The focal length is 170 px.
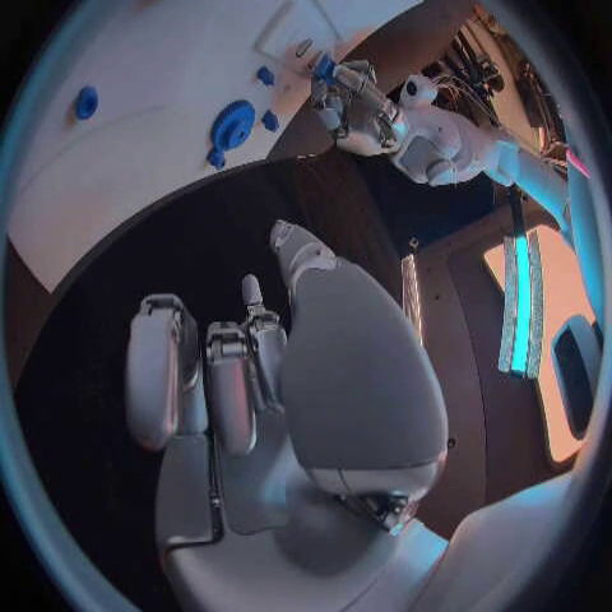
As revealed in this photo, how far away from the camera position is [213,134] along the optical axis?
0.146 meters

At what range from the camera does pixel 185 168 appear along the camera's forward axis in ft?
0.523

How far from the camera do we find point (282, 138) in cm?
29.5
